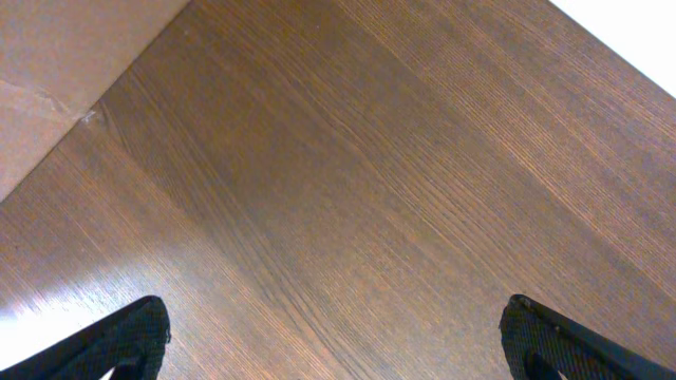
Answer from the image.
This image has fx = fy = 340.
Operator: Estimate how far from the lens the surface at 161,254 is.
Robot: The surface at 161,254 lies at roughly 374 millimetres from the camera.
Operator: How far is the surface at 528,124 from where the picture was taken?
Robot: The z-distance from the camera to the surface at 528,124 is 350 millimetres.
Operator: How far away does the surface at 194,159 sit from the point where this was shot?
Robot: The depth of the surface at 194,159 is 380 millimetres.
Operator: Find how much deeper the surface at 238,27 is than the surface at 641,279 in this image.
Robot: Relative to the camera, the surface at 238,27 is deeper than the surface at 641,279 by 63 millimetres.
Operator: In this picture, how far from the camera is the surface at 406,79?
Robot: The surface at 406,79 is at a depth of 366 millimetres.
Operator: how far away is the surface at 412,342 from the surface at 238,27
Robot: A string stretched from the surface at 238,27 to the surface at 412,342 would measure 390 millimetres.
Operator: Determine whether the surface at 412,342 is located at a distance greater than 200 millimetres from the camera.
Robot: Yep.
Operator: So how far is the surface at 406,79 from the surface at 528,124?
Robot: distance from the surface at 406,79 to the surface at 528,124 is roughly 134 millimetres
